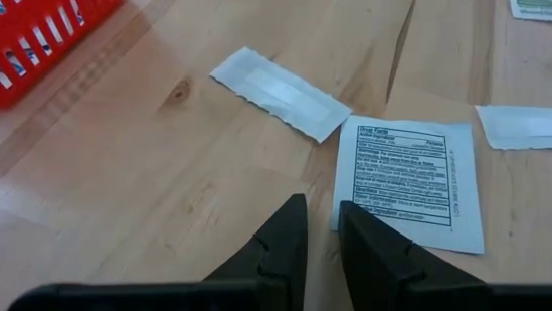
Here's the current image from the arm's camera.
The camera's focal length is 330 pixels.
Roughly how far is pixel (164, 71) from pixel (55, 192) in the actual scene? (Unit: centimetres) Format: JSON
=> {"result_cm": 6.4}
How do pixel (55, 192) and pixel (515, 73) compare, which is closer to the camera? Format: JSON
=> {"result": "pixel (55, 192)"}
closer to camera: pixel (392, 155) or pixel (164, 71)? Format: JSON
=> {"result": "pixel (392, 155)"}
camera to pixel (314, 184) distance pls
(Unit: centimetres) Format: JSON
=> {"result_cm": 11.7}
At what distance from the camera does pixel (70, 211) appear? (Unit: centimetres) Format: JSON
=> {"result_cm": 11.2}
